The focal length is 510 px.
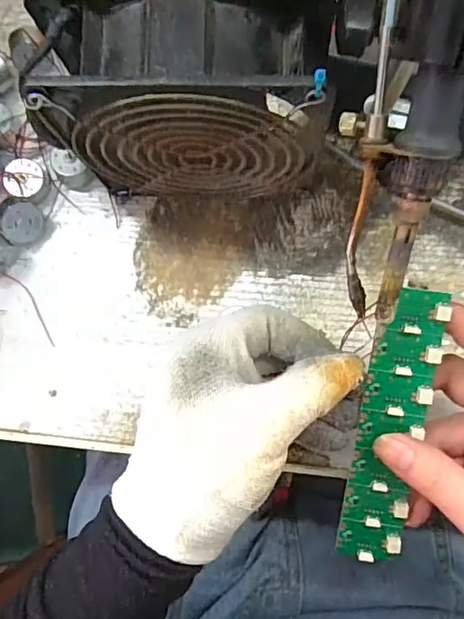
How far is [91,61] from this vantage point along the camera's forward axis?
0.668 feet

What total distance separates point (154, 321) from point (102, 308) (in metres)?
0.032

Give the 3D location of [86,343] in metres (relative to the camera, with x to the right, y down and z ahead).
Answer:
(-0.086, 0.021, 0.304)

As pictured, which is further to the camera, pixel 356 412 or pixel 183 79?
pixel 356 412

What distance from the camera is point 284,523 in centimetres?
40.4

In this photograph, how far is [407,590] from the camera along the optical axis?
0.360 meters

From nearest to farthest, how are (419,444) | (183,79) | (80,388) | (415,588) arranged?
(183,79)
(419,444)
(80,388)
(415,588)

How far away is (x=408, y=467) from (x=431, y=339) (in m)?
0.058

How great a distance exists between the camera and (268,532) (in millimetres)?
400

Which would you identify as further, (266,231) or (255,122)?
(266,231)

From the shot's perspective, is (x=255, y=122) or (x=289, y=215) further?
(x=289, y=215)

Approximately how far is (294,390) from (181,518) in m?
0.068

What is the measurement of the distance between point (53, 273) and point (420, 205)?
0.718 feet

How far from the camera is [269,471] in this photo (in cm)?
20.2

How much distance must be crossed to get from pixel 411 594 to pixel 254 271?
266mm

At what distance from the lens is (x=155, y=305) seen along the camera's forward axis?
305mm

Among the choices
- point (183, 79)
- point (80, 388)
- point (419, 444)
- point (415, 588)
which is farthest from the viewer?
point (415, 588)

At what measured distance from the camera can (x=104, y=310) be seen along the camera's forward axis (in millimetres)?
306

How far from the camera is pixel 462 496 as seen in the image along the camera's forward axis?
210 mm

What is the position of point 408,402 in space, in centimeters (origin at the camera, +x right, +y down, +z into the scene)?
(8.3, 4.4, 23.5)

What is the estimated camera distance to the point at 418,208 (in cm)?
18.6

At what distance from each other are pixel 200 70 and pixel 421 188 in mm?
92

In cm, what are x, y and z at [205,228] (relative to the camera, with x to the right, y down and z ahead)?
(-1.6, -4.9, 31.0)
